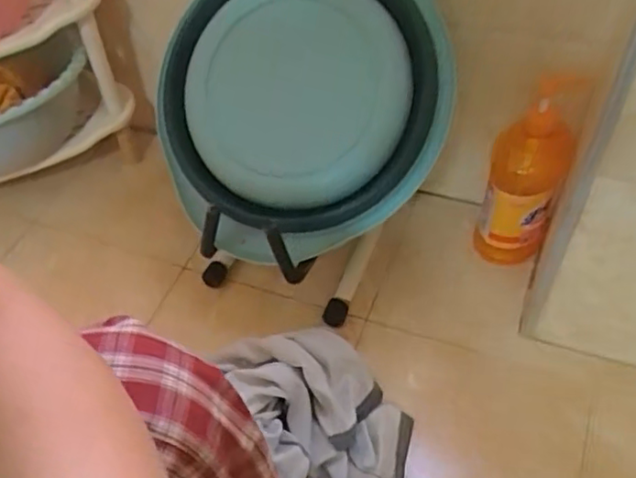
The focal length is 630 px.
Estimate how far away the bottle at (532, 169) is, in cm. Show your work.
Edges: (560, 73), (496, 264)
Actual size ≈ 26.8 cm
Size in pixels = √((560 - 496)² + (264 - 73)²) = 201 px
Depth = focal length · actual size / size in pixels = 630 · 26.8 / 201 = 84.0 cm
